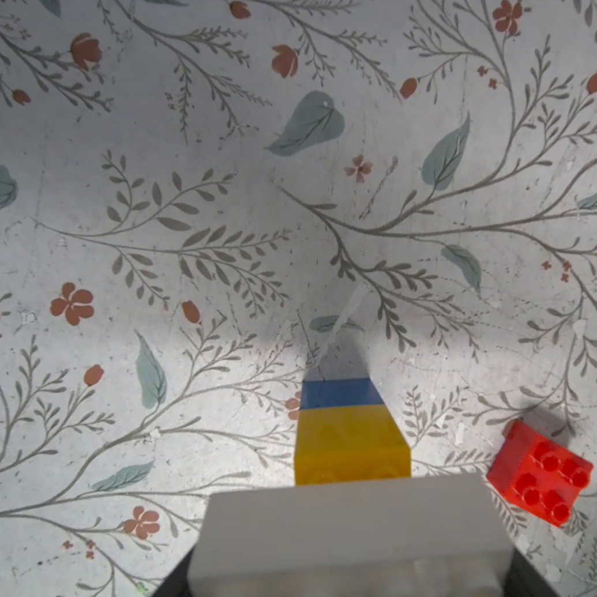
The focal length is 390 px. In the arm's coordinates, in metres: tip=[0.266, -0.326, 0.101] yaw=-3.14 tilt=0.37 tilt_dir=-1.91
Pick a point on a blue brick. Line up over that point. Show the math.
Blue brick: pixel (340, 391)
Spot straight below the gripper: (349, 555)
Offset right in the picture ≈ 0.005 m (measured in the arm's xy plane; from this camera angle, the point appears left of the landing spot)
Offset up in the picture ≈ 0.021 m
Picture right, in the arm's axes = (cos(yaw), sin(yaw)) = (cos(-3.14), sin(-3.14)) = (-1.000, -0.002)
Picture up, in the arm's axes = (-sin(yaw), cos(yaw)) = (0.002, -1.000)
Move = offset right × picture right + offset up × picture up = 0.005 × (-1.000, -0.002) + 0.021 × (0.002, -1.000) = (-0.005, -0.021) m
Goal = tip + move = (0.266, -0.326) + (-0.005, -0.021) = (0.261, -0.347) m
Length of the move = √((-0.005)² + (-0.021)²) = 0.022 m
Lined up before the move (within 0.02 m)? 0.022 ≥ 0.02, so no
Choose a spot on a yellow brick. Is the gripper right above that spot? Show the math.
Yellow brick: pixel (352, 451)
Spot straight below the gripper: (349, 555)
Offset right in the picture ≈ 0.004 m
Offset up in the picture ≈ 0.016 m
Picture right, in the arm's axes = (cos(yaw), sin(yaw)) = (cos(-3.14), sin(-3.14)) = (-1.000, -0.002)
Picture up, in the arm's axes = (-sin(yaw), cos(yaw)) = (0.002, -1.000)
Move = offset right × picture right + offset up × picture up = 0.004 × (-1.000, -0.002) + 0.016 × (0.002, -1.000) = (-0.004, -0.016) m
Goal = tip + move = (0.266, -0.326) + (-0.004, -0.016) = (0.262, -0.342) m
Length of the move = √((-0.004)² + (-0.016)²) = 0.016 m
Lined up (within 0.02 m)? 0.016 < 0.02, so yes
